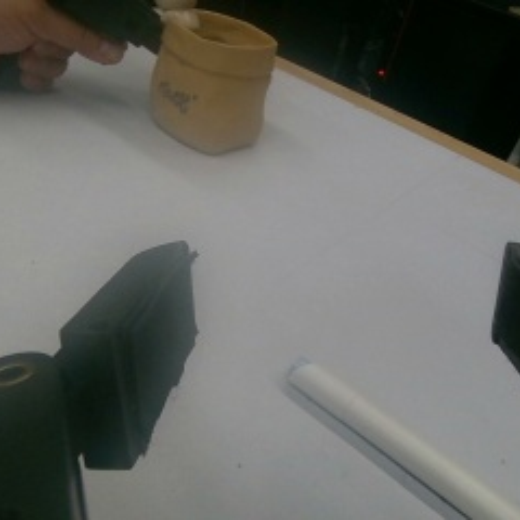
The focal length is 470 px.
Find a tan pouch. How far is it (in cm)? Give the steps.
Position in the image: (217, 59)
Opposite edges: (155, 71), (266, 93)
Apparent span = √((266 - 155)² + (93 - 71)²) = 113 px
Real span ≈ 7.4 cm
Depth = focal length × real span / apparent span = 470 × 7.4 / 113 = 30.8 cm
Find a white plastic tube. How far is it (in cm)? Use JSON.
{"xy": [423, 462], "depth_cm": 17.5}
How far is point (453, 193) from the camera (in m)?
0.380
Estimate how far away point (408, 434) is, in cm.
18.3
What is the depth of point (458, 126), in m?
1.690
